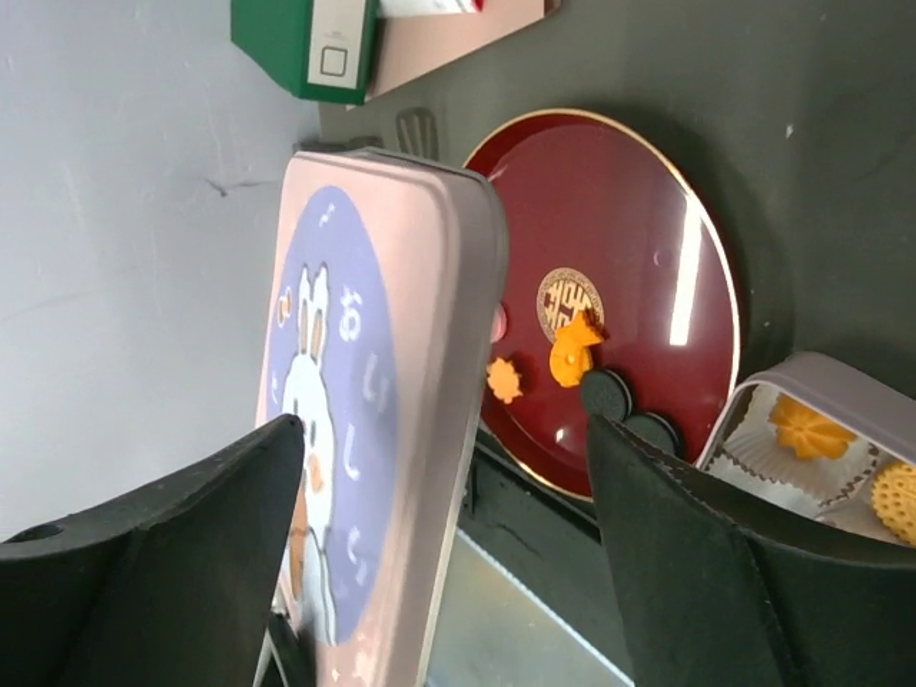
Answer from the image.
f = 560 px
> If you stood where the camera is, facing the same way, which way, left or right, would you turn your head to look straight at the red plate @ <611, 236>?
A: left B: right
B
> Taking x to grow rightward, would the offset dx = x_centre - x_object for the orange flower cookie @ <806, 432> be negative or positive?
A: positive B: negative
B
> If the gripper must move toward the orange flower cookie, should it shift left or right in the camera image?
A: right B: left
A
